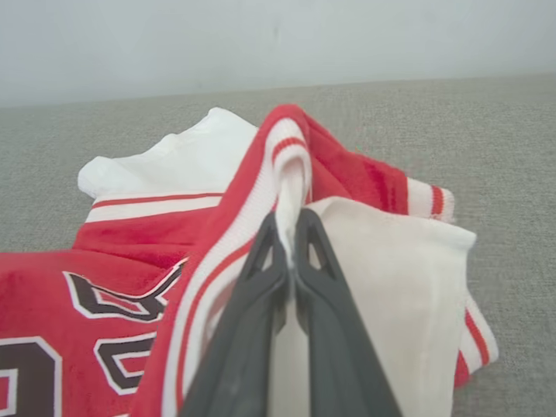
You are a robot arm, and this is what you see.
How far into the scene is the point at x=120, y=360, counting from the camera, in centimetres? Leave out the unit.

15.9

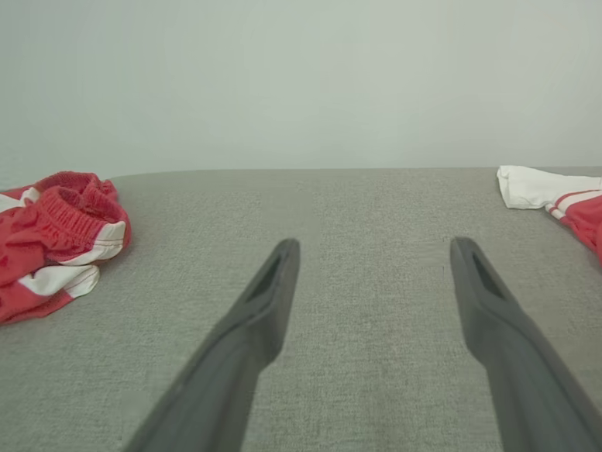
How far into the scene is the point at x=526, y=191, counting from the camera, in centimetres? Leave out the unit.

32.8

